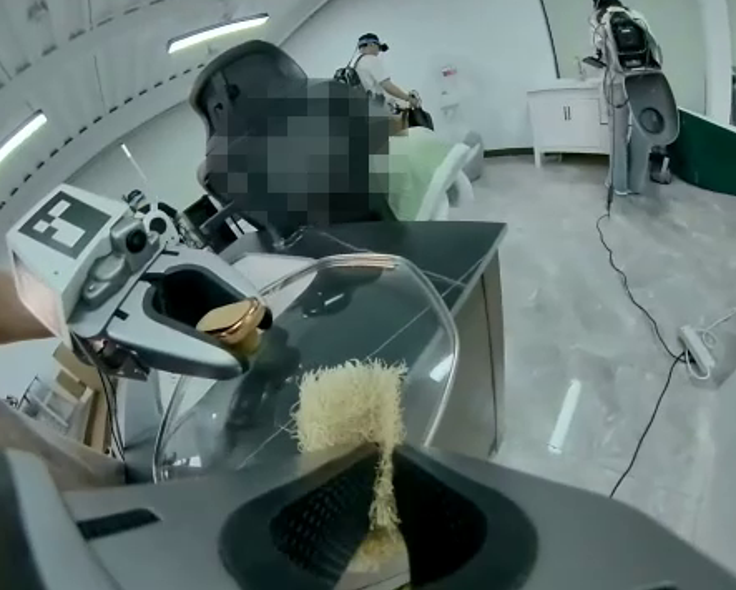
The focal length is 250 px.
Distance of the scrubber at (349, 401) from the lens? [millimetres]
125 millimetres
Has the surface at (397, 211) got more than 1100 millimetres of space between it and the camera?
nope
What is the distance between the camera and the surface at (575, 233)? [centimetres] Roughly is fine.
120 centimetres
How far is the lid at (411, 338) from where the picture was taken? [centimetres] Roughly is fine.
18 centimetres
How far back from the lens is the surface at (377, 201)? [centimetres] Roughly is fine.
72 centimetres
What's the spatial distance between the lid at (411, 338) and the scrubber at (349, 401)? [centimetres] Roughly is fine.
8 centimetres
